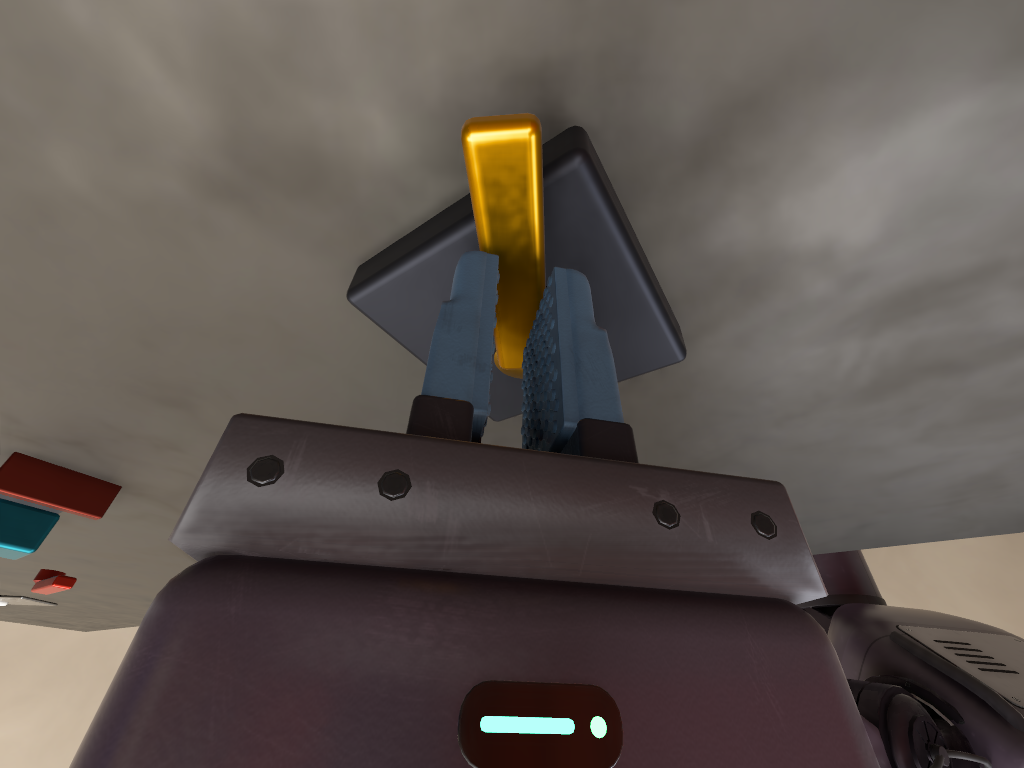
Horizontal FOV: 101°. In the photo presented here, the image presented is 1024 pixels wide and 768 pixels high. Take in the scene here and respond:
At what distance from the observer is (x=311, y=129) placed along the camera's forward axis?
12.7cm

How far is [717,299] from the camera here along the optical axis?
17.0cm

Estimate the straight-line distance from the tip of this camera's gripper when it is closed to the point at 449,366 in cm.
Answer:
5.0

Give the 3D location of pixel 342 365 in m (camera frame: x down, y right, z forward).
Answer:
(-0.009, -0.086, 0.215)

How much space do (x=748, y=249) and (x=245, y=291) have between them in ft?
0.658

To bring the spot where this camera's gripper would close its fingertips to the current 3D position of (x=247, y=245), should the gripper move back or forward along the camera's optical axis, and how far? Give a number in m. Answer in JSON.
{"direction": "forward", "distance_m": 0.031}

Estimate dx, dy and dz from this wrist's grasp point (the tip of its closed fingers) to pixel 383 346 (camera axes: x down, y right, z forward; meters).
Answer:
(0.005, -0.062, 0.073)

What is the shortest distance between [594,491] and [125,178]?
0.600ft

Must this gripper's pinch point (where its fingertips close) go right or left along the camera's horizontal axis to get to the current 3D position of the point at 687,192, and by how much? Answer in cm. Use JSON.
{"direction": "right", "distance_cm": 5.7}

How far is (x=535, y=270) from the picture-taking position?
0.386 ft

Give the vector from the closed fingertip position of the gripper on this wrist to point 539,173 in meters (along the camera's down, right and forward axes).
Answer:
(-0.026, 0.006, -0.032)

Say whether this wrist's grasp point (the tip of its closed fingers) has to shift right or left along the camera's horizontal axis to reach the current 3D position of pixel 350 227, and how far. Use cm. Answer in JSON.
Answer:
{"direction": "left", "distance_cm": 5.9}

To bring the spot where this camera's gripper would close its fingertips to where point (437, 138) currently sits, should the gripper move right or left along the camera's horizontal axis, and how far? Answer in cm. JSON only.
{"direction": "left", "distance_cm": 2.3}

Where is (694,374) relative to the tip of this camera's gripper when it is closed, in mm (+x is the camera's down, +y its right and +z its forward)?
(18, 90, 78)

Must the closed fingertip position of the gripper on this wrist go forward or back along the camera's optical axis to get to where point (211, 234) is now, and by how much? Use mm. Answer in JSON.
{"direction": "forward", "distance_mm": 28}

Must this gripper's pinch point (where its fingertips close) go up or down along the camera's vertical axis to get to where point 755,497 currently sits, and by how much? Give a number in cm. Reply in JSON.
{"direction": "down", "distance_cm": 4.3}

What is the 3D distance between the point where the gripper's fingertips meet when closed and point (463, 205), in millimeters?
40

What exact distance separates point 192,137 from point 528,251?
112 mm

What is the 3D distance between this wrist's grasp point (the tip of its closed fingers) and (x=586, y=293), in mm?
27

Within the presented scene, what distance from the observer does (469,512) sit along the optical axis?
62 millimetres
